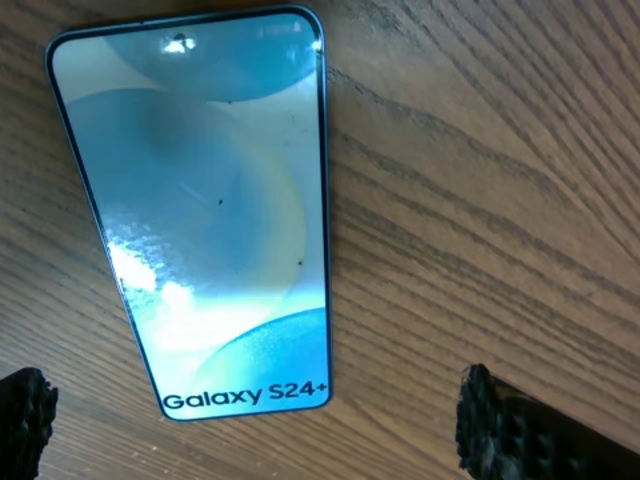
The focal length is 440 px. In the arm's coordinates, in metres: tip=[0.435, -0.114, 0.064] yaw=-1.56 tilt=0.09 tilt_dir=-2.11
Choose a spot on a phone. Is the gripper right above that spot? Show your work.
Phone: at (190, 92)
Going straight down, the gripper lands at: (245, 254)
Offset right in the image ~ -0.015 m
Offset up in the image ~ 0.053 m
Image right, in the arm's axes = (cos(yaw), sin(yaw)) = (cos(-1.56), sin(-1.56)) = (0.011, -1.000)
Image up, in the arm's axes = (-sin(yaw), cos(yaw)) = (1.000, 0.011)
Move = offset right * image right + offset up * image up = -0.015 * (0.011, -1.000) + 0.053 * (1.000, 0.011) = (0.053, 0.016) m
New position = tip + move = (0.435, -0.114) + (0.053, 0.016) = (0.488, -0.098) m
Distance to move = sqrt(0.053**2 + 0.016**2) = 0.055 m
Lined up (within 0.02 m)? 0.055 >= 0.02, so no
